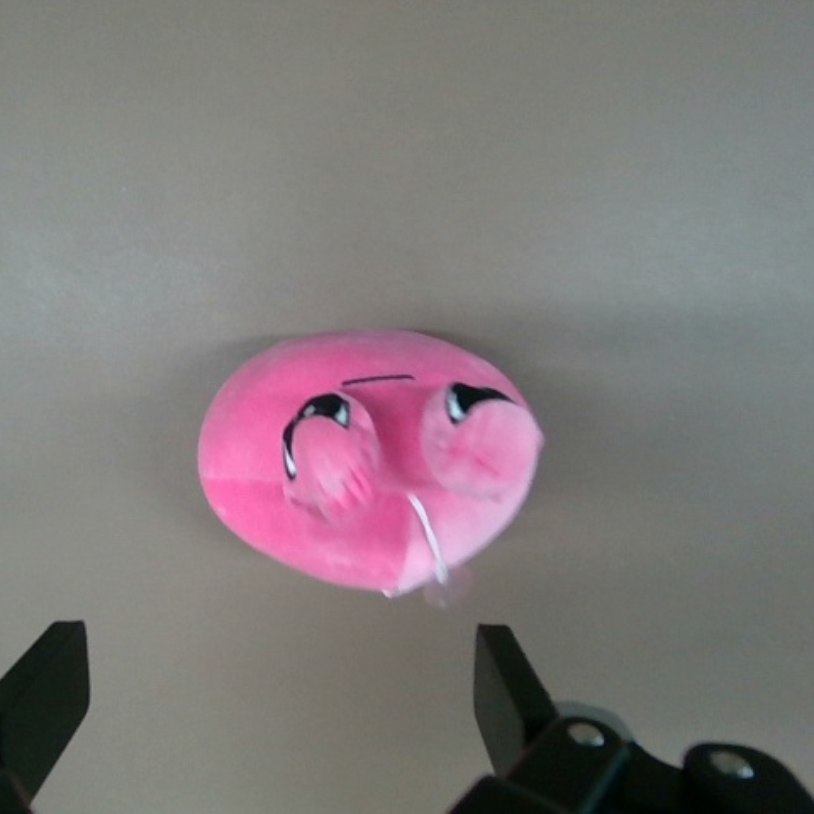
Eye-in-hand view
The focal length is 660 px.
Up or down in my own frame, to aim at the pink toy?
up

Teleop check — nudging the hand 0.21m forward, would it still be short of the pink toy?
no

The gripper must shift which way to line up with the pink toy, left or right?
right

